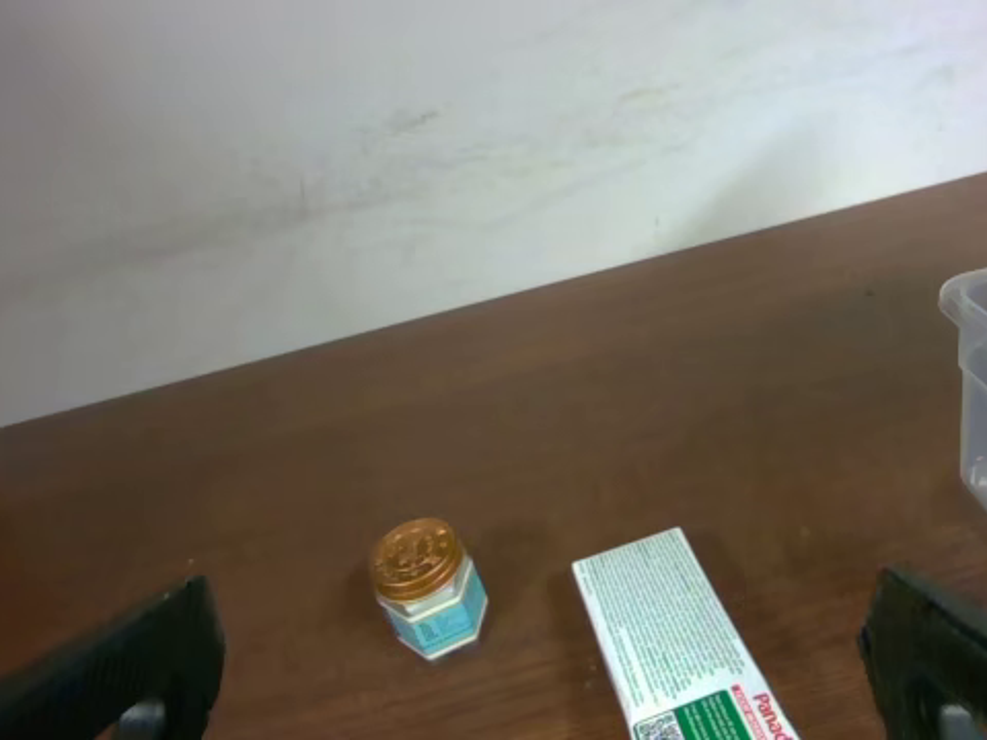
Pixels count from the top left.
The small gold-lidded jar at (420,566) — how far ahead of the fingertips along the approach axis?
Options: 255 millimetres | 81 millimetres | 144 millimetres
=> 144 millimetres
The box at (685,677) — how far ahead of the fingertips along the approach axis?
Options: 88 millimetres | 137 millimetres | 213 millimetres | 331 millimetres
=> 88 millimetres
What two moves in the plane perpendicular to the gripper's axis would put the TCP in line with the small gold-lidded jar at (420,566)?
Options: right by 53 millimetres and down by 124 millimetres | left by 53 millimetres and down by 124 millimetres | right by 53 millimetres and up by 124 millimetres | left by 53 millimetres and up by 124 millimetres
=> left by 53 millimetres and down by 124 millimetres
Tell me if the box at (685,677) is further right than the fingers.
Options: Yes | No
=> Yes
